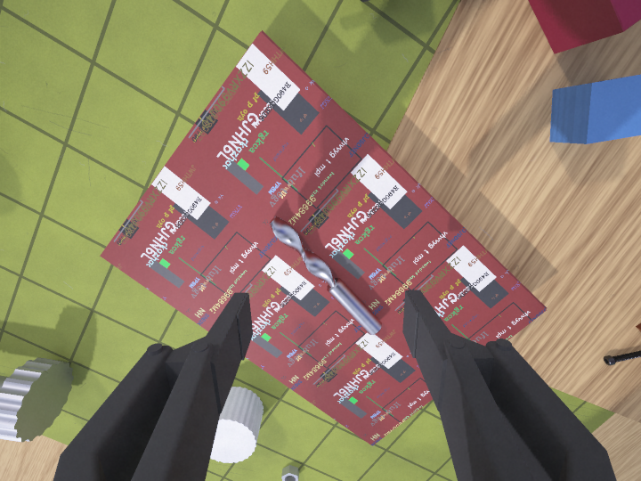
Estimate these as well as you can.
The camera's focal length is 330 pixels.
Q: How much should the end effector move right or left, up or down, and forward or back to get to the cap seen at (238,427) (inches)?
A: 2.3 inches left, 4.1 inches down and 1.2 inches forward
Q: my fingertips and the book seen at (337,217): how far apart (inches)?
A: 2.1 inches
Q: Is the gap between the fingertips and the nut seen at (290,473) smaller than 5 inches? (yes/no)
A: no
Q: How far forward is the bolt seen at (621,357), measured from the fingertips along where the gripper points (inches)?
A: 2.1 inches
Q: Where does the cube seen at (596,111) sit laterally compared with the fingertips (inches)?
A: 4.9 inches right
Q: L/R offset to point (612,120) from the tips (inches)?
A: 5.2 inches right
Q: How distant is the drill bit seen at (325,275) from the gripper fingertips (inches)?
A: 1.2 inches
